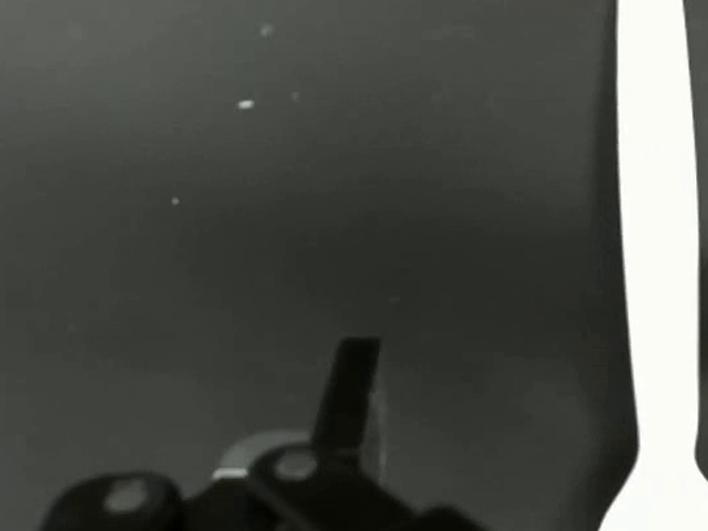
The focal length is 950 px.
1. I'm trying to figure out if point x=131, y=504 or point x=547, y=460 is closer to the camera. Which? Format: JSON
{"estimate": "point x=131, y=504"}
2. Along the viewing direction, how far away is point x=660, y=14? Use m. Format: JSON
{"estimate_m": 0.157}
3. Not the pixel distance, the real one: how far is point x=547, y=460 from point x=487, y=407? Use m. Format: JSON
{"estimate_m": 0.017}
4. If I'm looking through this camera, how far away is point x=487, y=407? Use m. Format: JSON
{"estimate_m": 0.183}
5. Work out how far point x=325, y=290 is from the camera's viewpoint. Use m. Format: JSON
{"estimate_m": 0.177}
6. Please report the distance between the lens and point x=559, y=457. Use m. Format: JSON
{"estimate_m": 0.185}
